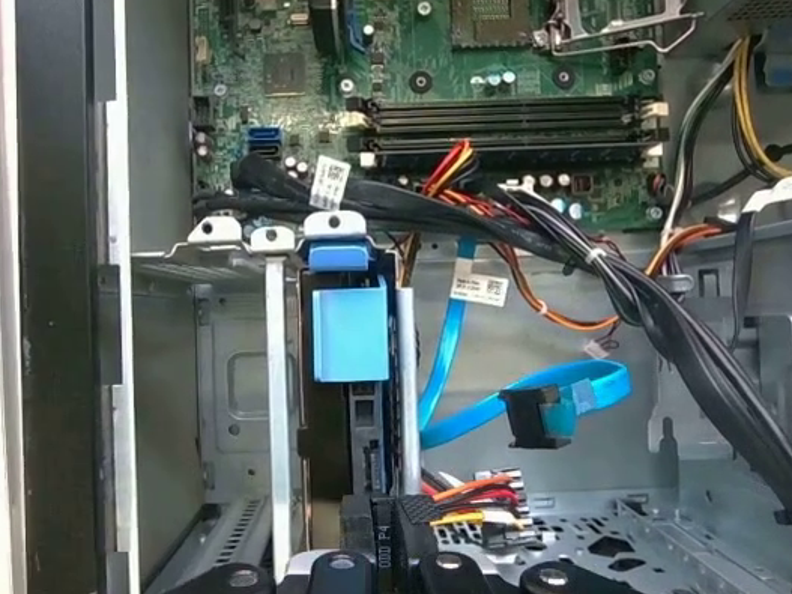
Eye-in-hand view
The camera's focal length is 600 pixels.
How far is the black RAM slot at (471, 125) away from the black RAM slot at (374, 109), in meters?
~0.050 meters

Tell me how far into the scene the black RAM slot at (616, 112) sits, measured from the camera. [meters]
~0.303 meters

